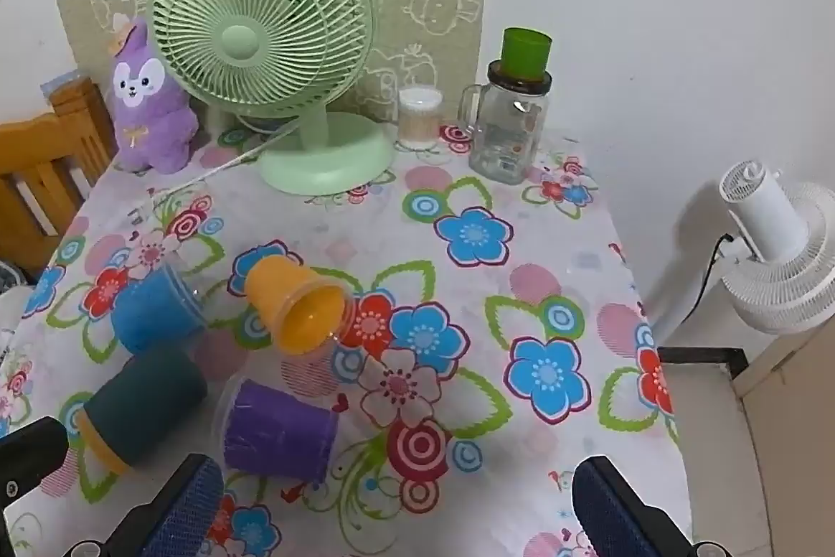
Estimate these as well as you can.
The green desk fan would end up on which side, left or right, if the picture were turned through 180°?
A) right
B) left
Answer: A
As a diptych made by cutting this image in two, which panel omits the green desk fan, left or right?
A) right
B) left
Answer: A
